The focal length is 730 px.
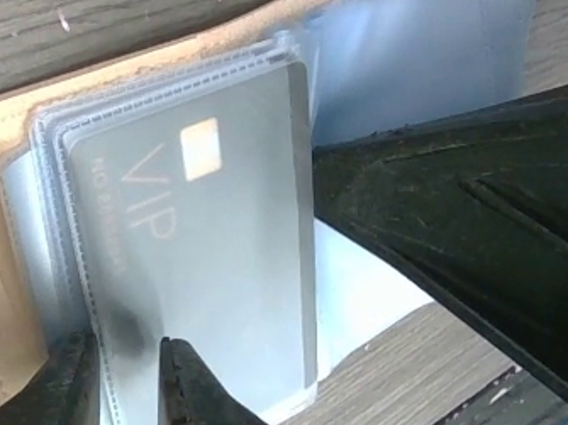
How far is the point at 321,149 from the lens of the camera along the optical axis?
16.8cm

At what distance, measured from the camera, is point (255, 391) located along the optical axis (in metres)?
0.18

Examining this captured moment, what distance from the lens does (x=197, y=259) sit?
0.497ft

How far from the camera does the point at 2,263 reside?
0.413ft

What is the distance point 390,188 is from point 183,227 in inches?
1.77

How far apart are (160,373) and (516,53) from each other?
0.14 m

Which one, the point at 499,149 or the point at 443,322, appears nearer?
the point at 499,149

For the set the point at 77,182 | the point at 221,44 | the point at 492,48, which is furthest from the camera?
the point at 492,48

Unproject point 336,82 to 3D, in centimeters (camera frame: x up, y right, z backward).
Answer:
(2.9, 1.1, -17.2)

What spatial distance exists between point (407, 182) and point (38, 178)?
0.251ft

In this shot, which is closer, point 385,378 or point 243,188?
point 243,188

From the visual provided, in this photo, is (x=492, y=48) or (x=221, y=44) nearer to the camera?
(x=221, y=44)

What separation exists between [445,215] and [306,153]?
31mm

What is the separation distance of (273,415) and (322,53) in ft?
0.30

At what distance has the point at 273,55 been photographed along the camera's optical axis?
14.8cm

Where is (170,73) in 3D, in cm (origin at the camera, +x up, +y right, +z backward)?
(2.6, -2.2, -13.8)

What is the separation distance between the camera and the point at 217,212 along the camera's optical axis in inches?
5.94

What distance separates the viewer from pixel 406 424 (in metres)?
0.27

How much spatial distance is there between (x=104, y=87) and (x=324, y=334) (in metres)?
0.10

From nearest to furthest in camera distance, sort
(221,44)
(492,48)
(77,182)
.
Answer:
(77,182) < (221,44) < (492,48)

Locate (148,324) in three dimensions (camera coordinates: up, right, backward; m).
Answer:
(-0.023, -0.028, -0.149)

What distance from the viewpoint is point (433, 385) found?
0.888 feet

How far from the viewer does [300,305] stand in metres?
0.18
